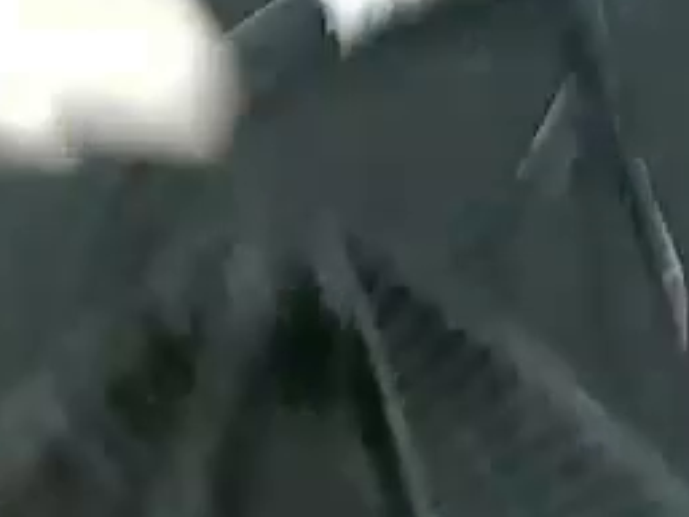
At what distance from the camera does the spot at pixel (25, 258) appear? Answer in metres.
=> 0.232 m
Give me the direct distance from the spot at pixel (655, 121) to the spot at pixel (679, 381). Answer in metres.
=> 0.058 m
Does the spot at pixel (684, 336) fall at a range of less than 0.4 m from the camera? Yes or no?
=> Yes
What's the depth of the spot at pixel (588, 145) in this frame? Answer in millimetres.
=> 265 mm
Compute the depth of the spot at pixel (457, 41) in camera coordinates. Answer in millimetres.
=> 265 mm
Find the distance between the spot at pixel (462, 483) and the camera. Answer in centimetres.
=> 9.8 cm
